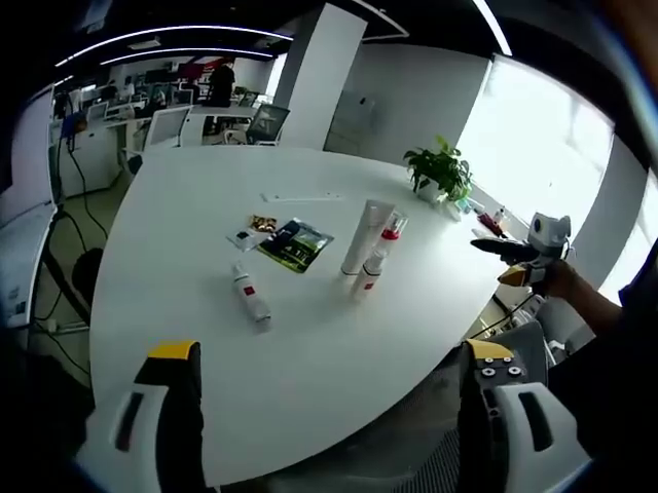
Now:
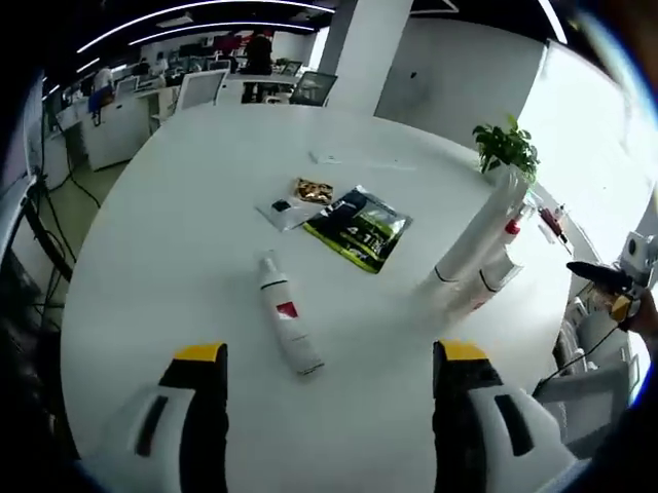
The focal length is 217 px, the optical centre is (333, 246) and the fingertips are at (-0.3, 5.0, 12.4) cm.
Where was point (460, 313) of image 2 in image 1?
[360, 293]
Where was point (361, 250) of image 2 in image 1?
[293, 260]
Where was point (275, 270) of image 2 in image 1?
[241, 271]
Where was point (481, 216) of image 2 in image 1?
[359, 230]
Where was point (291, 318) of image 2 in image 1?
[252, 295]
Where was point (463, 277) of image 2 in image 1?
[357, 270]
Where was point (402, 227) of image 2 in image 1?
[324, 243]
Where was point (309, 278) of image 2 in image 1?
[261, 278]
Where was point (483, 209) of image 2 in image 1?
[359, 226]
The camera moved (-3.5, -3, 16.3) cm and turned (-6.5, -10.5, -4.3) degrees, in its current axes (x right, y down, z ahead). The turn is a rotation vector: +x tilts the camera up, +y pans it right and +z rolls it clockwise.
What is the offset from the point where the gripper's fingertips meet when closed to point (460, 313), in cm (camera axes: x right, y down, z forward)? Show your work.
Match in image 1: (360, 293)
Lens distortion: too large to triangulate
Depth by eye ≈ 20.9 cm
Right of the camera ≈ 14.5 cm
Down from the camera ≈ 7.7 cm
Offset = (right, down, depth) − fingertips = (14.5, 7.7, 20.9) − (-0.3, 5.0, 12.4) = (14.8, 2.7, 8.5) cm
If I closed now, would that point be between the fingertips? no
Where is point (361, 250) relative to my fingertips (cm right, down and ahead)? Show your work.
Match in image 1: (293, 260)
Lens distortion: small
Corrected for the turn = (293, 260) rotated by (6.5, 10.5, 4.3) degrees = (333, 234)
Shift in x = 333 − 361 = -28 px
Pixels from centre = 333 − 333 = 0 px
Depth = (focal length × move right − pixels from centre × move ahead) ÷ shift = (217 × (-3.5) − 0 × 16.3) ÷ (-28) = (-759.5 − 0) ÷ (-28) = -759.5 ÷ (-28) = 27.1 cm
Right of the camera = (x − centre x) × depth ÷ focal length = (361 − 333) × 27.1 ÷ 217 = 3.5 cm
Down from the camera = (y − centre y) × depth ÷ focal length = (250 − 246) × 27.1 ÷ 217 = 0.5 cm
Offset = (right, down, depth) − fingertips = (3.5, 0.5, 27.1) − (-0.3, 5.0, 12.4) = (3.8, -4.5, 14.7) cm
If I closed now, would that point be between the fingertips? no
